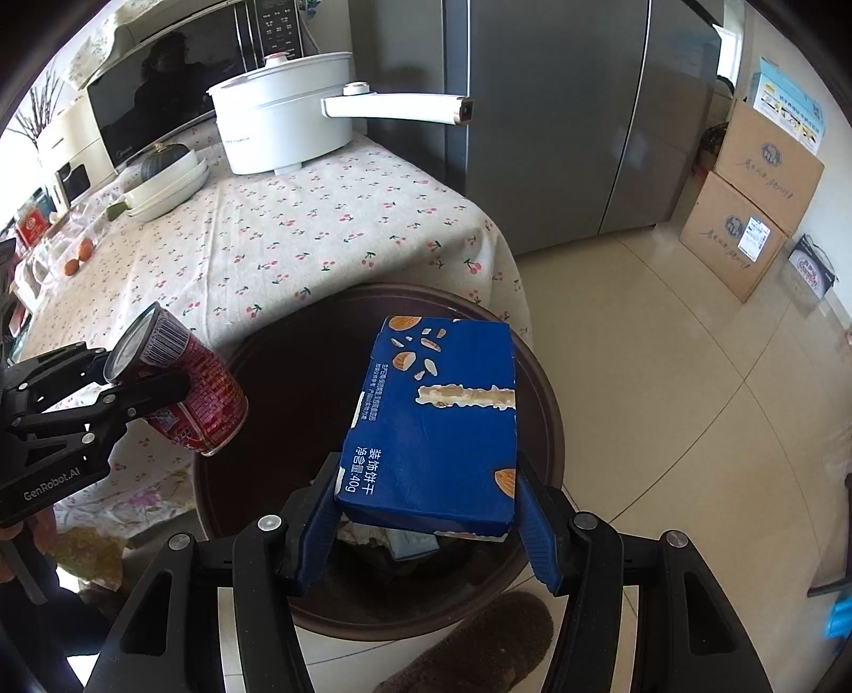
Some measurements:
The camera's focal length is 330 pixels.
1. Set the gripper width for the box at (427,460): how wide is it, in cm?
Approx. 5.7 centimeters.
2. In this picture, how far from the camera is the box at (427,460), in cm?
Approx. 10.4 centimeters.
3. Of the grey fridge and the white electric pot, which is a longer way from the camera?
The grey fridge.
